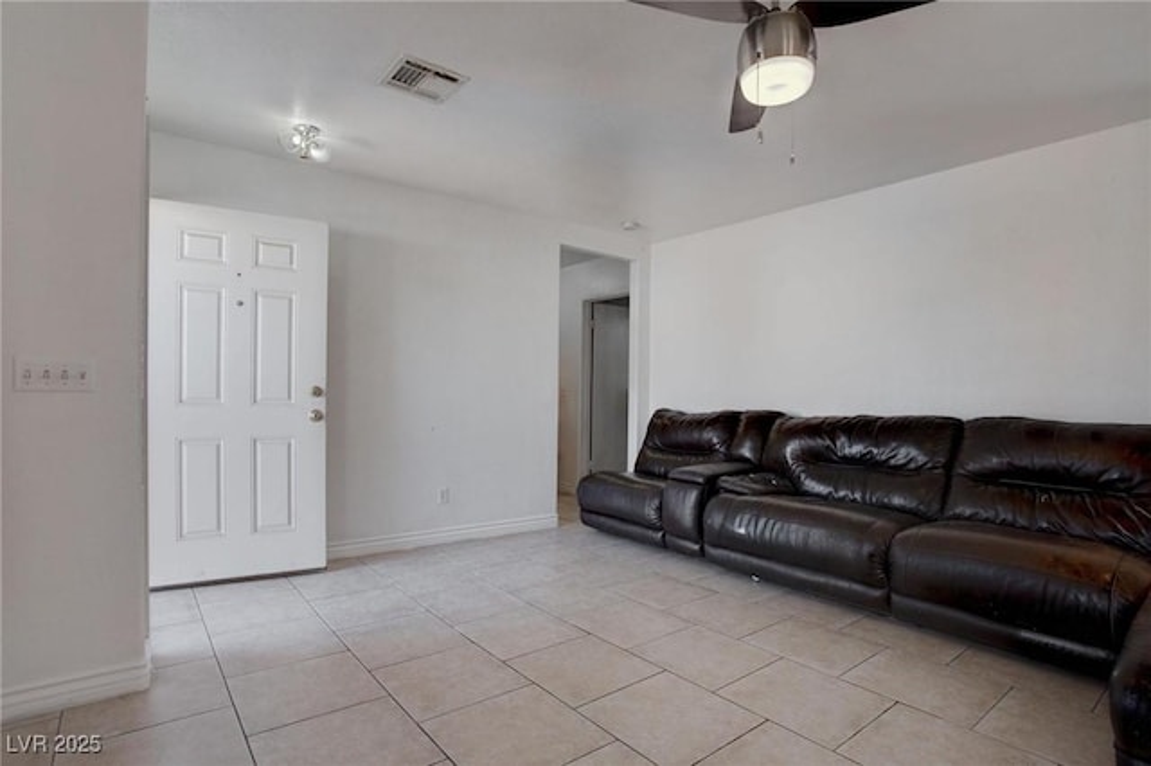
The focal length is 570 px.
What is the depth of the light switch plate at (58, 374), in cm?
181.5
